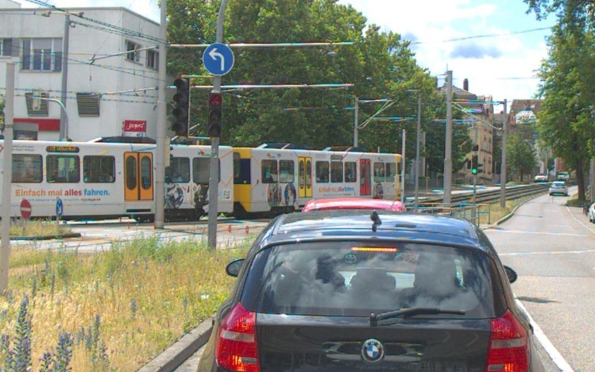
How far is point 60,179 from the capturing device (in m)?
45.9

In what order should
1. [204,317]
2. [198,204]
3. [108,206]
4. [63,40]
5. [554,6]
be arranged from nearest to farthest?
[204,317] → [554,6] → [108,206] → [198,204] → [63,40]

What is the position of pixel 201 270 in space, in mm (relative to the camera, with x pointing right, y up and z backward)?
(-1339, -1123, -14336)

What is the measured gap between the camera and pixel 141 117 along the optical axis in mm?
72325

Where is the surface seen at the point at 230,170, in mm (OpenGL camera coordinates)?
(-3216, 674, -48809)

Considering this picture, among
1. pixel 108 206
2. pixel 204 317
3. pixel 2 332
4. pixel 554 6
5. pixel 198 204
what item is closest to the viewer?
pixel 2 332

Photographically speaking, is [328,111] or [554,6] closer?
[554,6]

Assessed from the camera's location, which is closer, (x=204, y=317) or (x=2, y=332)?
(x=2, y=332)

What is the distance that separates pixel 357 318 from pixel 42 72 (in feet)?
226

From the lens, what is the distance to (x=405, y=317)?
436 centimetres

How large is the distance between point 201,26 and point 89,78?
1079 centimetres

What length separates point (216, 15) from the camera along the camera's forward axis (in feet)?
259

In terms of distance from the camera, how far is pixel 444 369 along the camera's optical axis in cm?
433

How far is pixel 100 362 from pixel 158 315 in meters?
3.51

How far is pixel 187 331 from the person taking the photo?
10324 millimetres

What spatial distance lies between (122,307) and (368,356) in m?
6.90

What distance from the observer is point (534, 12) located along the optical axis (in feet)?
126

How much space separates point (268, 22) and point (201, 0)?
8670 millimetres

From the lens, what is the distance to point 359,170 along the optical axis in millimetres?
59992

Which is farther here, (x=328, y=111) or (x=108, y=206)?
(x=328, y=111)

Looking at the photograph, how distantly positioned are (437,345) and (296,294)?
103 cm

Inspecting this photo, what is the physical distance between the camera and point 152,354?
8874mm

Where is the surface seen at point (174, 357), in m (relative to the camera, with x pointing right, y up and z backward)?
(-1.07, -1.42, -8.90)
